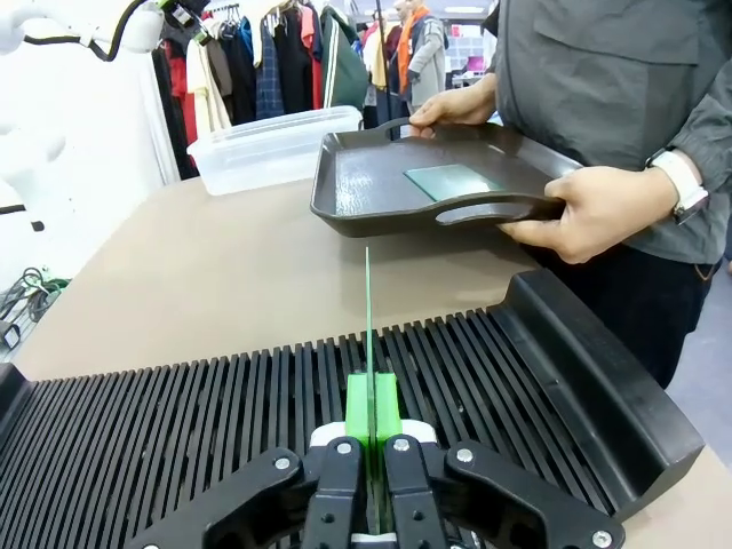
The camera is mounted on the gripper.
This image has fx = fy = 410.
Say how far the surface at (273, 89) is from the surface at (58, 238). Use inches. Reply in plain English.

About 49.3 inches, straight-line.

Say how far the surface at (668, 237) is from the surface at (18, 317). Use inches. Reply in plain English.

About 44.4 inches, straight-line.

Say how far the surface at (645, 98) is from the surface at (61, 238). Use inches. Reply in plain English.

About 42.1 inches, straight-line.

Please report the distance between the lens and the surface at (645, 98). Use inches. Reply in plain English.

12.2 inches or so.

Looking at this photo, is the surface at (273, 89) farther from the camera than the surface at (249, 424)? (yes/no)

yes

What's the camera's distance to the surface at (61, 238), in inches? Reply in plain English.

Maybe 29.7 inches.

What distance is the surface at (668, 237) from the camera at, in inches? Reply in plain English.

It's roughly 14.0 inches from the lens.

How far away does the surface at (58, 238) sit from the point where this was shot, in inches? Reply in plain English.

It's about 29.5 inches away.

